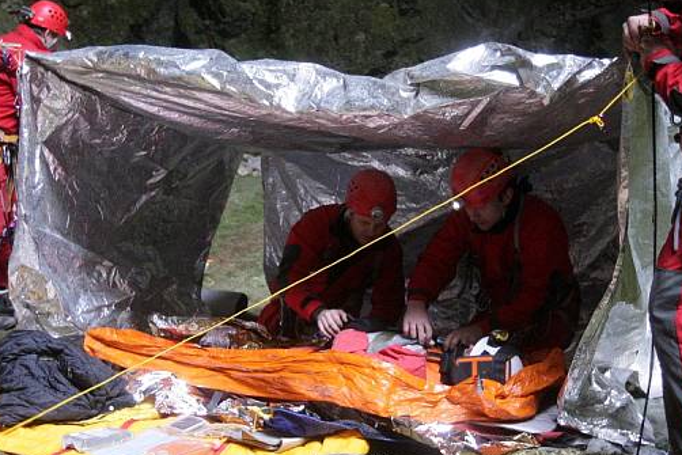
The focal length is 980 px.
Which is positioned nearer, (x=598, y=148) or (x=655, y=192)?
(x=655, y=192)

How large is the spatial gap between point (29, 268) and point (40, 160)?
1.54ft

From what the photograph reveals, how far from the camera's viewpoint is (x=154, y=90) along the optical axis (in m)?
3.98

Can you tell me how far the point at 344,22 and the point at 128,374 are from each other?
549 cm

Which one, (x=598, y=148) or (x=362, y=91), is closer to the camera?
(x=362, y=91)

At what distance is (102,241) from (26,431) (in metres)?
1.23

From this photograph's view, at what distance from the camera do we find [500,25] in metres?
9.00

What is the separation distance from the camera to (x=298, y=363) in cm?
383

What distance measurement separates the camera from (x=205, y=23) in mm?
9246

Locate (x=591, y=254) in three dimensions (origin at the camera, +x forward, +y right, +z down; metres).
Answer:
(4.64, 1.17, 0.13)

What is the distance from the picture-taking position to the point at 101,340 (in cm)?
420

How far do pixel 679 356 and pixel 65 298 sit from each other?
104 inches

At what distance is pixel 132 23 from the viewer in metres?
9.21

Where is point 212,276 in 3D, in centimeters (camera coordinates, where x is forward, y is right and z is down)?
(629, -83, 31)

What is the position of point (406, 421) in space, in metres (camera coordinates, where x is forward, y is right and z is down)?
(3.35, 0.22, 0.66)

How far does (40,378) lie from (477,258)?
75.5 inches

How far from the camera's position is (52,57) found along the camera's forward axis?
13.0 feet

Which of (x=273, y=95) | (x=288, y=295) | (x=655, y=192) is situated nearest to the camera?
(x=655, y=192)

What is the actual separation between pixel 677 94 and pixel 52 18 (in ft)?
13.2

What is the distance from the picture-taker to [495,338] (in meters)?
3.85

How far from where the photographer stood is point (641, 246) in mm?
3229

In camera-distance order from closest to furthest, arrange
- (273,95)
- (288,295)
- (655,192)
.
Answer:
1. (655,192)
2. (273,95)
3. (288,295)

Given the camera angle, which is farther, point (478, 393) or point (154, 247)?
point (154, 247)
